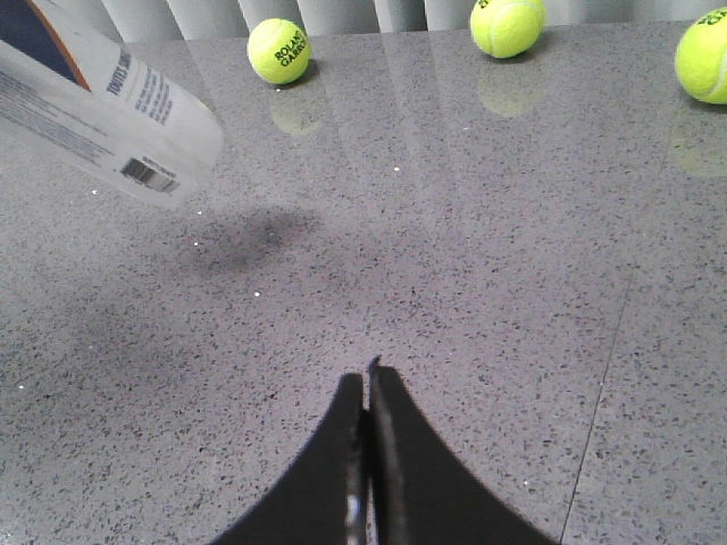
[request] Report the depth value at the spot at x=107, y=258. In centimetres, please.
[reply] 45.6 cm
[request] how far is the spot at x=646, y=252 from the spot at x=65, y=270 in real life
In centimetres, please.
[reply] 43.0 cm
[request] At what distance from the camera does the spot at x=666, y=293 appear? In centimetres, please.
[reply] 29.0 cm
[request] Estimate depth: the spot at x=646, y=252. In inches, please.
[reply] 12.4 in
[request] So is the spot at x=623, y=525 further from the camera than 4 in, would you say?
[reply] yep
